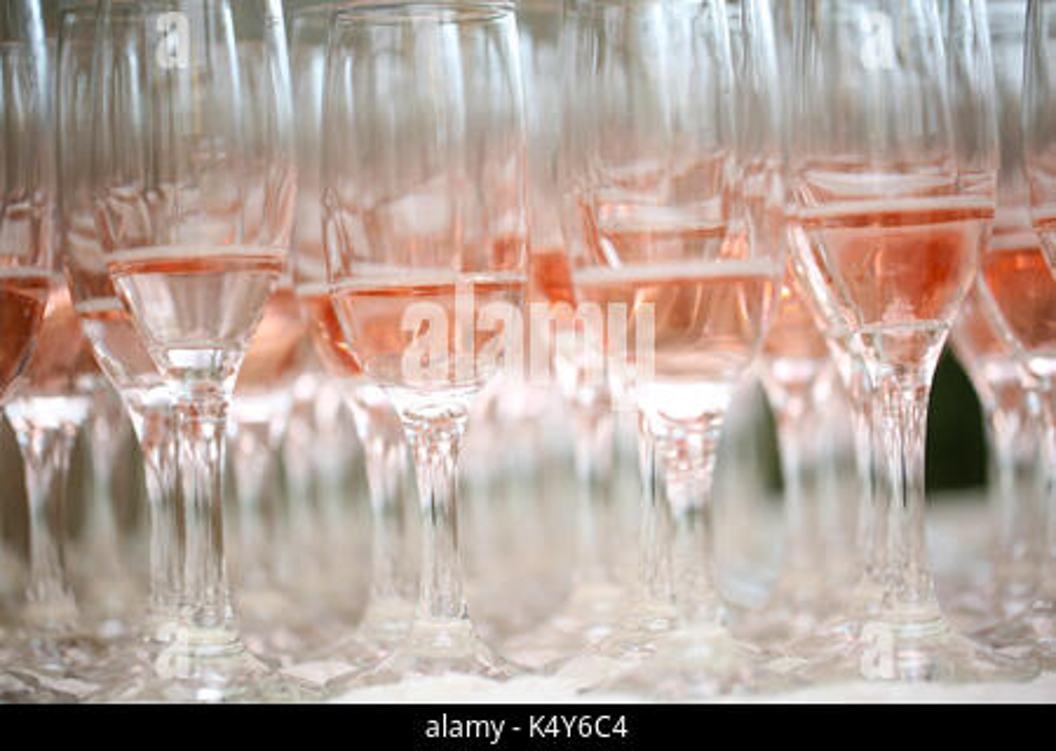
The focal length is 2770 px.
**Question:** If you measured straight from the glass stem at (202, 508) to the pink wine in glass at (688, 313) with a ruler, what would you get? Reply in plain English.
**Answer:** I'd say 5.8 inches.

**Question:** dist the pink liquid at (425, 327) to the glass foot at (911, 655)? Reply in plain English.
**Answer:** Around 6.2 inches, point to point.

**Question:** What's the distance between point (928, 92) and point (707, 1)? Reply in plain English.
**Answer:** Roughly 2.6 inches in a straight line.

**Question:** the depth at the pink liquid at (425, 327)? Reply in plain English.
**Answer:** It's about 28.9 inches away.

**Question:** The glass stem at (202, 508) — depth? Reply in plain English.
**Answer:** Roughly 30.3 inches from the viewpoint.

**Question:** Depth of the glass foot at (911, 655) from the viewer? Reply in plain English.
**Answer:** Roughly 29.3 inches from the viewpoint.

